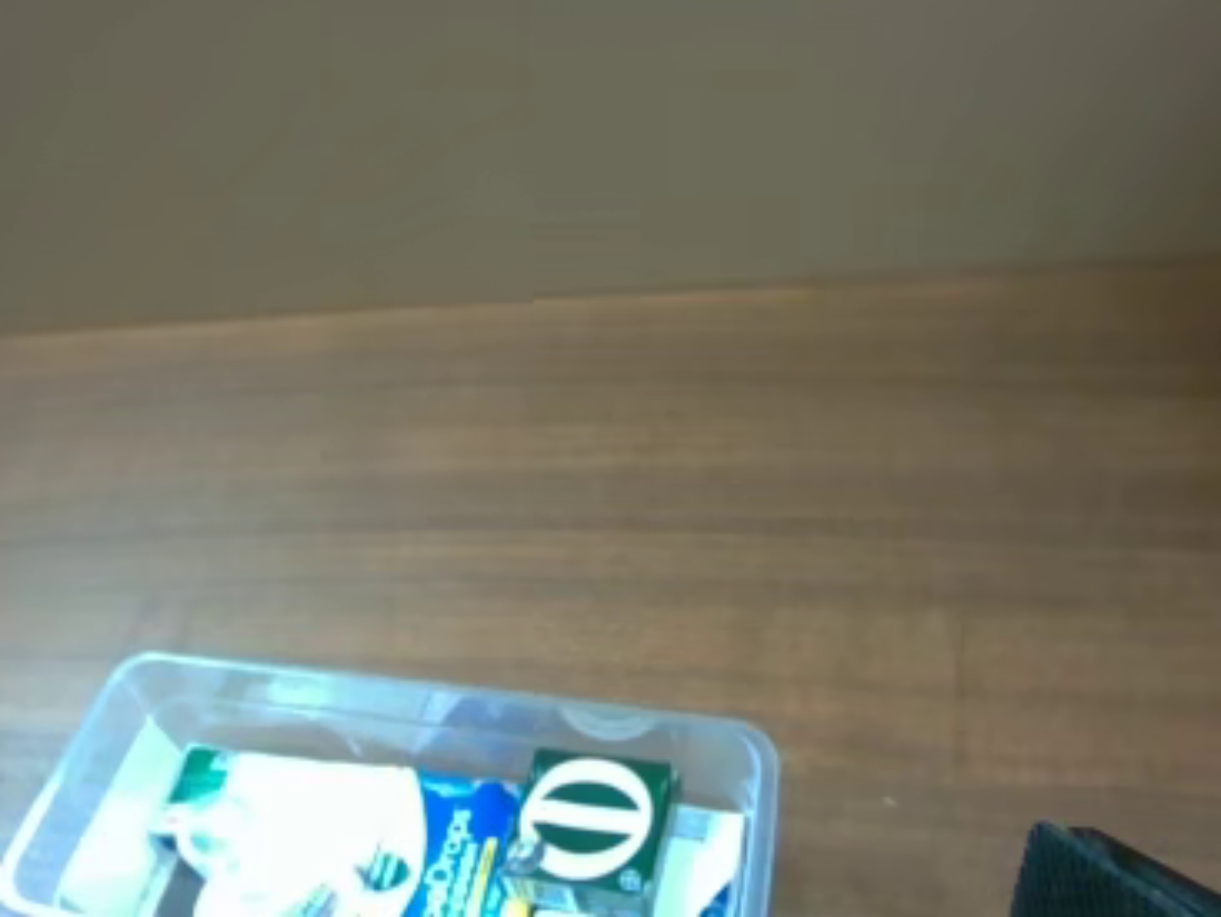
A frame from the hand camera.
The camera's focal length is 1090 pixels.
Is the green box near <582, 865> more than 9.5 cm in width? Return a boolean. False
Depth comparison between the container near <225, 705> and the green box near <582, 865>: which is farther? The container.
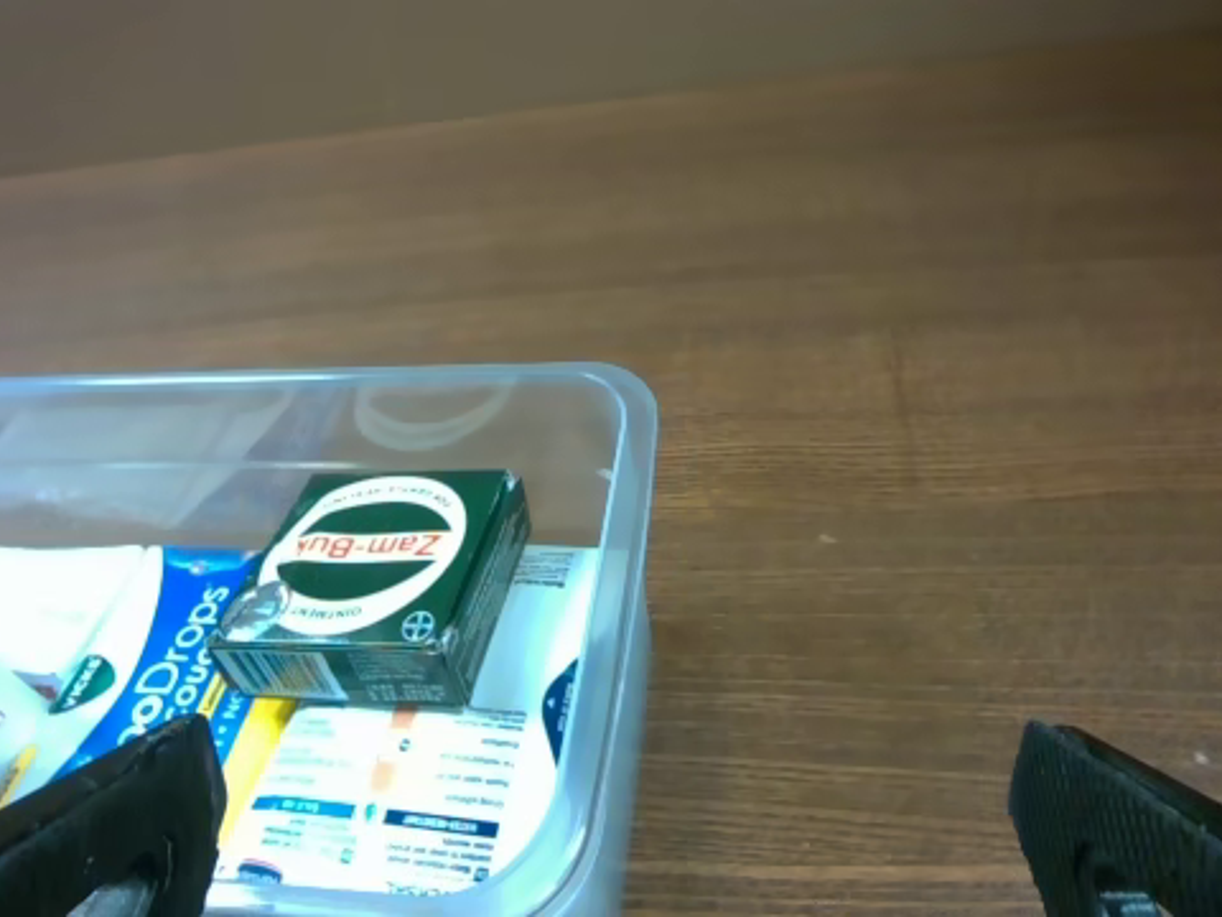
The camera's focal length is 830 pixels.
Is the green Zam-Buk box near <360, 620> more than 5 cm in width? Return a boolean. True
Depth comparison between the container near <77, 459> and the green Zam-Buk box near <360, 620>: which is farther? The container.
